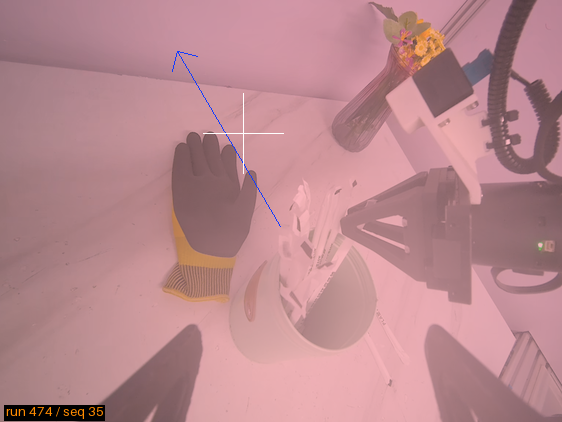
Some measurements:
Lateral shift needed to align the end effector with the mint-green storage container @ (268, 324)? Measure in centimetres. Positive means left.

+4.2

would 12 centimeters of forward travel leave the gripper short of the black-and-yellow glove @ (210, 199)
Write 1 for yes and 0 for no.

1

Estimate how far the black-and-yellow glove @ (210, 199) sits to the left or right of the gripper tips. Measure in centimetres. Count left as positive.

+15.0

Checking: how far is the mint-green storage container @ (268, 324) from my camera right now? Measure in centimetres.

21.3

